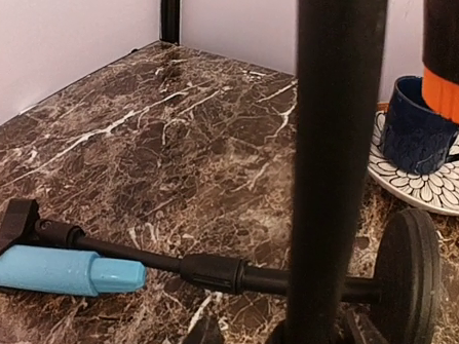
If a flashlight at the blue microphone at (x=78, y=272) were aimed straight at the blue cup at (x=418, y=139), which way across the photo would its beam point, left or right?
(A) left (B) right
B
To drag a selection box from the center of the blue microphone at (x=78, y=272) to the center of the blue cup at (x=418, y=139) in top-origin pixel coordinates, would the y displacement be negative or positive?
(A) negative (B) positive
A
Which way would a fan aimed from the blue cup at (x=418, y=139) at the blue microphone at (x=78, y=272) push the air, right or left as seen by the camera?
(A) left (B) right
A
Stretching a string straight from the camera to each, which of the blue cup at (x=418, y=139) or the blue microphone at (x=78, y=272) needs more string?
(A) the blue cup (B) the blue microphone
A
If the blue microphone at (x=78, y=272) is ranked as more distant from the camera than the blue cup at (x=418, y=139), is that ranking correct or wrong?
(A) wrong (B) correct
A
